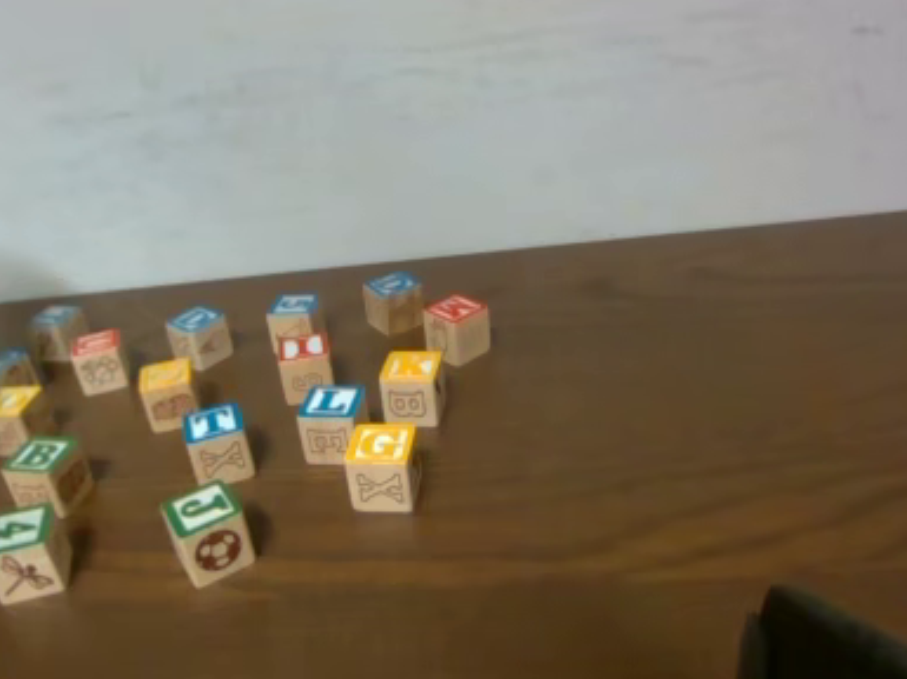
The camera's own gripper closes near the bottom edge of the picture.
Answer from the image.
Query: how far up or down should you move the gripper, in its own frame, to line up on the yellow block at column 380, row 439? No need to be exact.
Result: down: 10 cm
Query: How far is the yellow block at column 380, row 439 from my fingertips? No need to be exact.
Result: 26 cm
